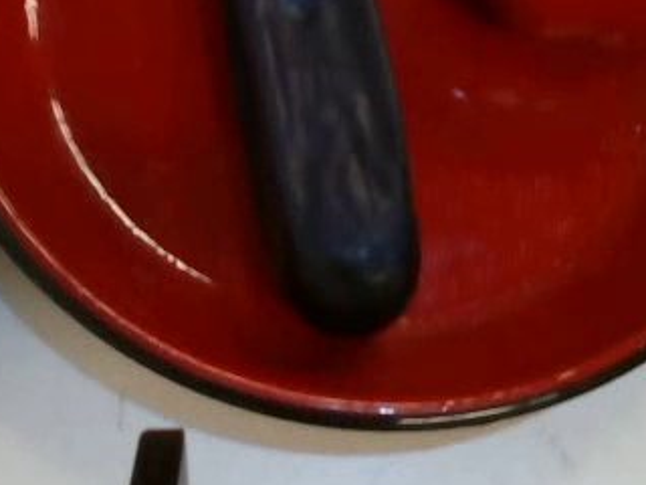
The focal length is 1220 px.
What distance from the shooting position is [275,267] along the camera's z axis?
323 mm

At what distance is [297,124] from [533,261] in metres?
0.083

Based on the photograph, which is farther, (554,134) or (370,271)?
(554,134)

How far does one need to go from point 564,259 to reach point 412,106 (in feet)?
0.200

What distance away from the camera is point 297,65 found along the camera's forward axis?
31.5 cm

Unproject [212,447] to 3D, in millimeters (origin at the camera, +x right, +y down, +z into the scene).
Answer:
(-29, 55, 324)

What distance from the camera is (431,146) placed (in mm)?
353

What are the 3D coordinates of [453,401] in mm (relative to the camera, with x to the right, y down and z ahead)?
(32, 40, 308)

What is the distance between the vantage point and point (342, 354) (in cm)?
32.6

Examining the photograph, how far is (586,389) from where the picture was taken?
0.313m

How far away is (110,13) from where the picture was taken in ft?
1.145

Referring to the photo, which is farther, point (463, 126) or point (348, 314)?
point (463, 126)

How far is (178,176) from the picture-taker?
33.9 cm

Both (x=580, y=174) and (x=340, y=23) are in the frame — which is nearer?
(x=340, y=23)

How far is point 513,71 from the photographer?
1.191 feet

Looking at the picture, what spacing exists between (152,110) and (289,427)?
97 millimetres

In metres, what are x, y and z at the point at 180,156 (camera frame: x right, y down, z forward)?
(-0.040, -0.024, 0.341)

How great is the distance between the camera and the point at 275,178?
31.3 centimetres

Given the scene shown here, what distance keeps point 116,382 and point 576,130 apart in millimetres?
151

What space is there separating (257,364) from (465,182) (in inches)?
3.33

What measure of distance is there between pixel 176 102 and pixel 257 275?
0.056 metres
